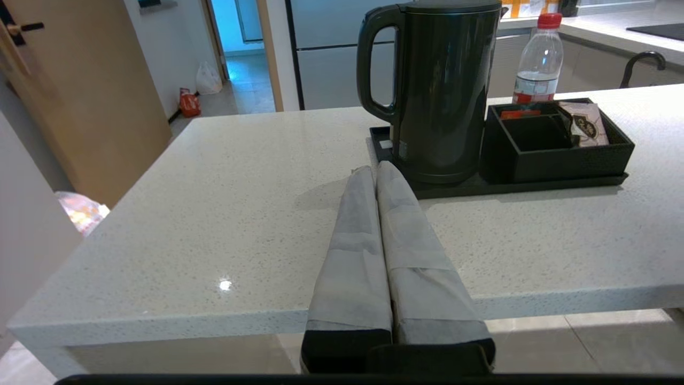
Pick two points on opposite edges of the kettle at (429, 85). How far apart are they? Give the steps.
Actual size ≈ 18.5 cm
Edge pixels: (356, 74), (486, 95)
Size in the image = √((486 - 356)² + (95 - 74)²) = 132 px
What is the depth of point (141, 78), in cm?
274.8
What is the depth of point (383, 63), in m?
2.01
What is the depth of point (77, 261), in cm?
46.0
